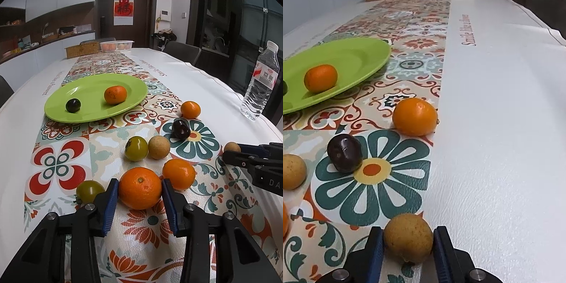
How far does the tan round fruit at (407, 237) lie from the point of view of this shot? Somewhere near 3.9 inches.
does point (376, 115) sit further than 16 inches away from the lens
(Y/N) N.
How far does point (314, 119) lie from the point of view of this shot? Depth: 8.4 inches.
is point (318, 152) closer than 20 inches to the camera
(Y/N) Y.
Seen from the camera, which is farther off, point (285, 36) or point (306, 52)? Probably point (285, 36).
Please determine whether point (381, 82) is closer to the camera than point (380, 6). (Y/N) Y.
